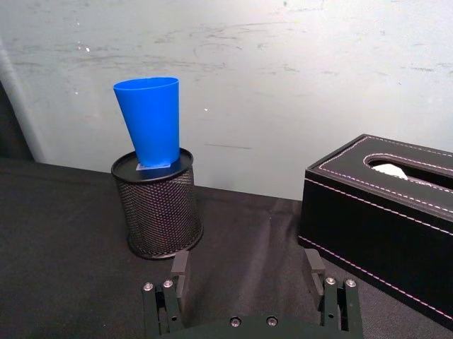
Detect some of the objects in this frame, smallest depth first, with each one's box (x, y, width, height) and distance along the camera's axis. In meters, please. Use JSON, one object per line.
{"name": "black leather tissue box", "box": [299, 135, 154, 195], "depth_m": 0.223}
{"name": "blue plastic cup", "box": [113, 77, 67, 90], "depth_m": 0.243}
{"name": "black mesh pen holder", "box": [111, 148, 91, 111], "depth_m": 0.267}
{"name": "white tissue", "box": [372, 164, 36, 16], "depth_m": 0.268}

